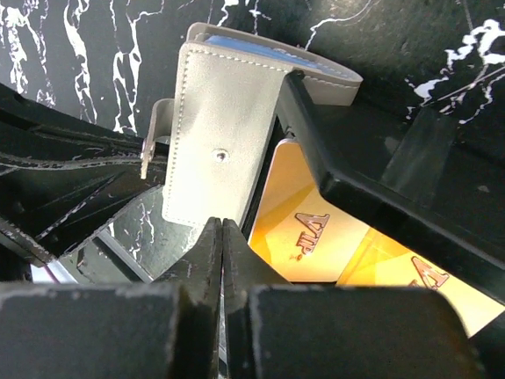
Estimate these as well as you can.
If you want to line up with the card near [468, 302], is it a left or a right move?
right

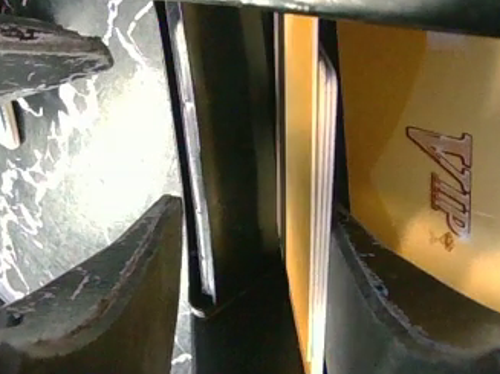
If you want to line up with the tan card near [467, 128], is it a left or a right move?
right

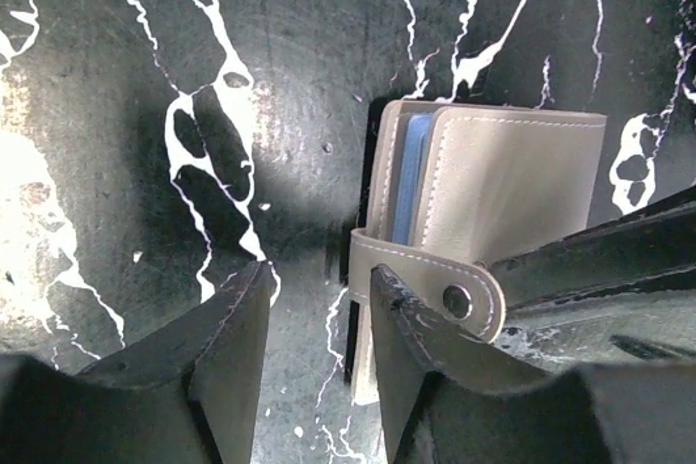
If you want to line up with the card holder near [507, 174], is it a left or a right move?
right

